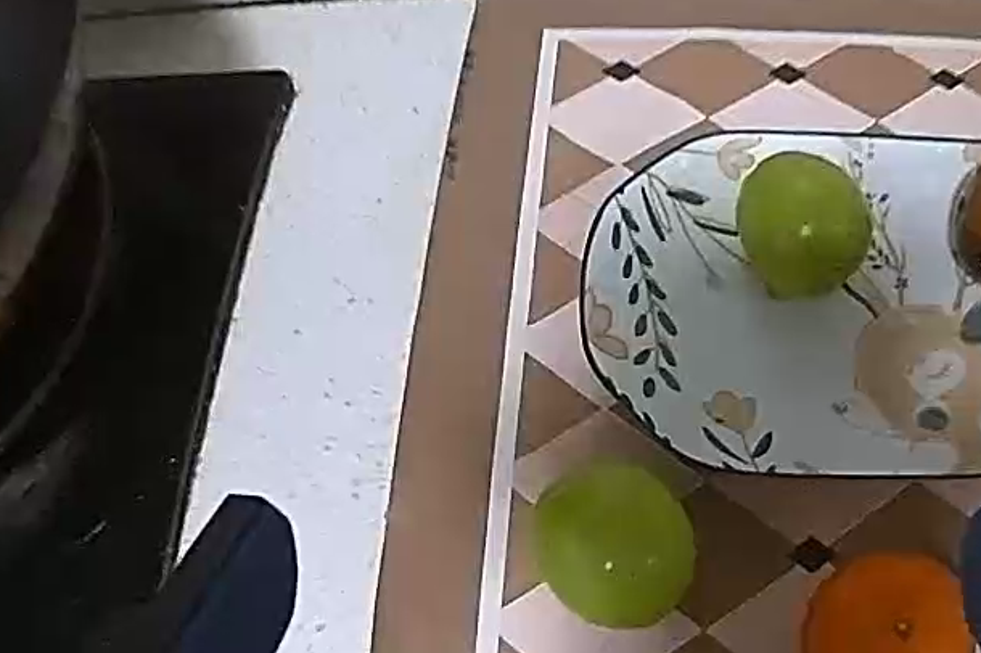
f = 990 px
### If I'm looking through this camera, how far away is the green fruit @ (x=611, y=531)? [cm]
32.1

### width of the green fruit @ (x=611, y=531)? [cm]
5.3

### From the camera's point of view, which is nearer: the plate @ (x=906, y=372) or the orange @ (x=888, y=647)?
orange

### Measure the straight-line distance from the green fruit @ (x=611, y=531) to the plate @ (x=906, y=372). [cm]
14.5

